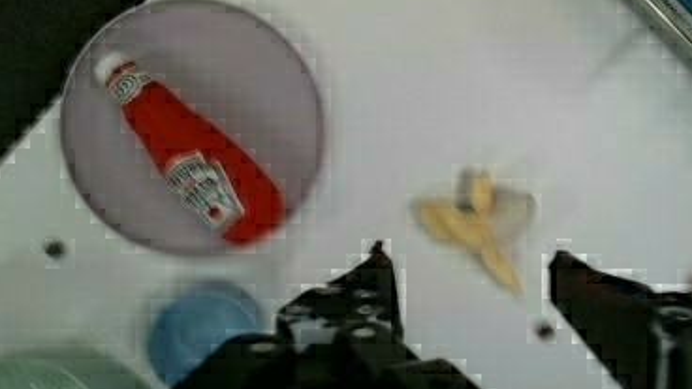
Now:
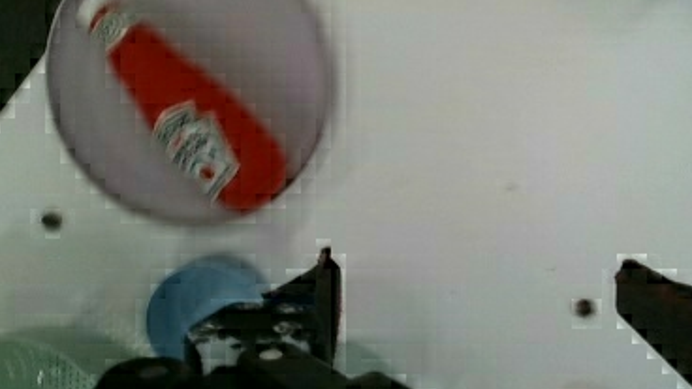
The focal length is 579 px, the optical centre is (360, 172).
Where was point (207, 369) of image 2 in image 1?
on the gripper
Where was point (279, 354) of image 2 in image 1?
on the gripper
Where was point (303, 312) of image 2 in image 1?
on the gripper
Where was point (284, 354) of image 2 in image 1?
on the gripper
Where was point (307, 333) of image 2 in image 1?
on the gripper
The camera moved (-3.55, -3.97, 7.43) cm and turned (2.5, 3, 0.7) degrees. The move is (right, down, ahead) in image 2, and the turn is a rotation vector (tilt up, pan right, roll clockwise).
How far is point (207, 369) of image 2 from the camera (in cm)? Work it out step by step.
In image 1: it moves with the camera, so can't triangulate
Depth by eye ≈ 10.3 cm
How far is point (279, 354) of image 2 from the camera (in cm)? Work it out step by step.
In image 1: it moves with the camera, so can't triangulate
Depth by eye ≈ 10.0 cm
